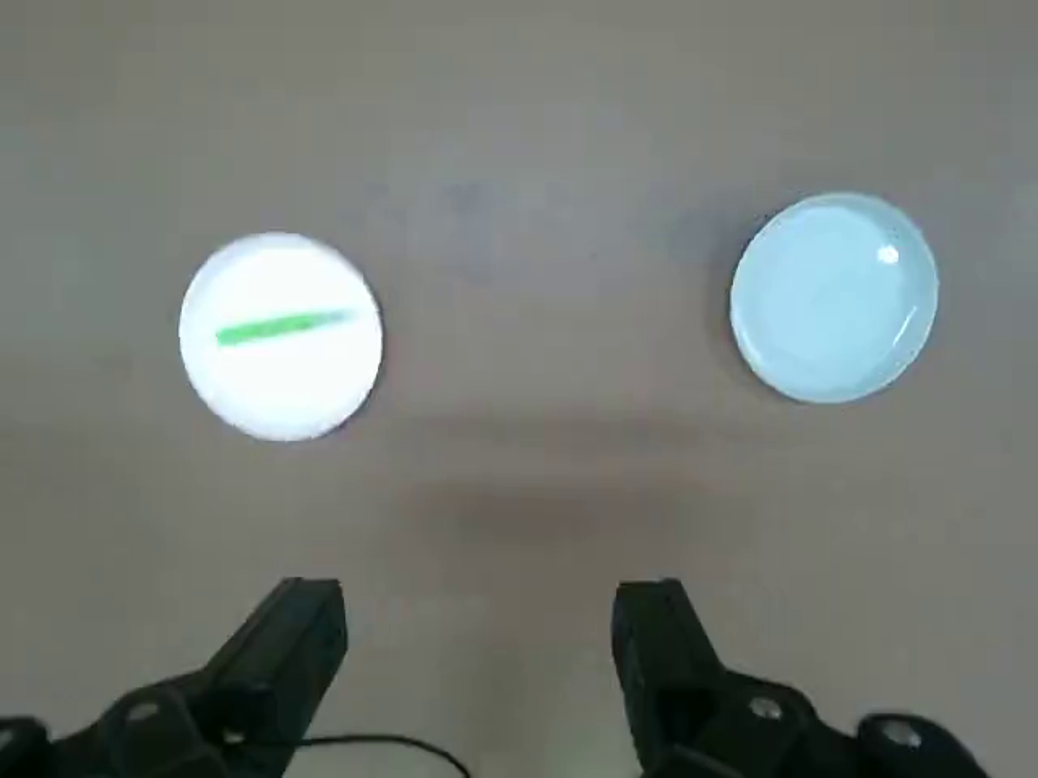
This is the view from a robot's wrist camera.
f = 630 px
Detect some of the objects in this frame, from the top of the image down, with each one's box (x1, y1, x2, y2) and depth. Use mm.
1. light blue plate: [730, 193, 939, 404], 566 mm
2. white plate: [178, 233, 383, 441], 579 mm
3. green marker: [216, 310, 354, 347], 579 mm

